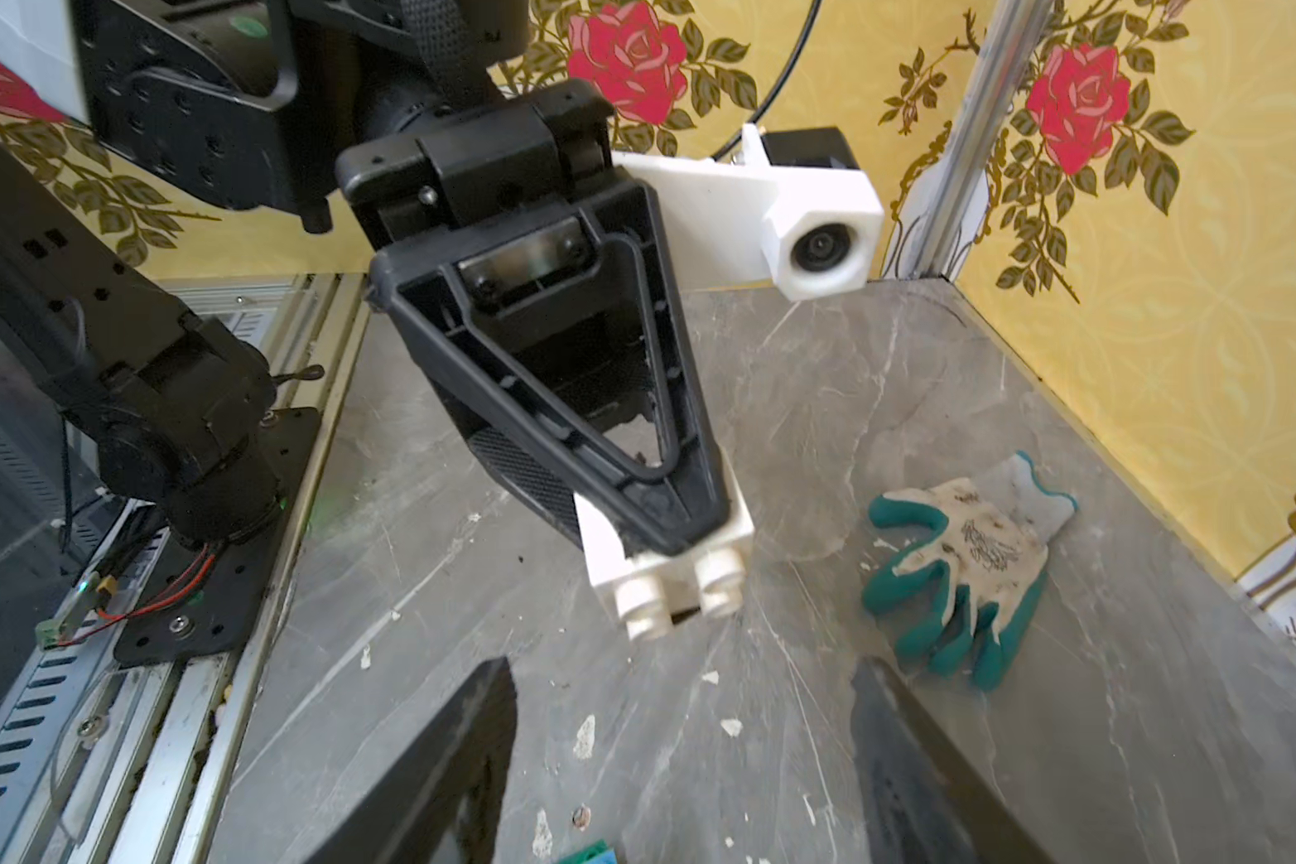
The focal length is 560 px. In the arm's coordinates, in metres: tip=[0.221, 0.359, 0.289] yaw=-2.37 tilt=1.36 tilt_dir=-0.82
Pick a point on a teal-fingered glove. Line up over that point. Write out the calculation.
Teal-fingered glove: pixel (972, 565)
Spot straight below the gripper: below the picture
Gap right in the picture ≈ 0.254 m
Gap up in the picture ≈ 0.208 m
Picture right, in the arm's axes = (cos(yaw), sin(yaw)) = (cos(-2.37), sin(-2.37)) = (-0.717, -0.697)
Picture up, in the arm's axes = (-sin(yaw), cos(yaw)) = (0.697, -0.717)
Move = gap right * picture right + gap up * picture up = 0.254 * (-0.717, -0.697) + 0.208 * (0.697, -0.717) = (-0.037, -0.326) m
New position = tip + move = (0.221, 0.359) + (-0.037, -0.326) = (0.184, 0.033) m
Length of the move = sqrt((-0.037)^2 + (-0.326)^2) = 0.328 m
Already lined up (within 0.02 m)? 0.328 >= 0.02, so no
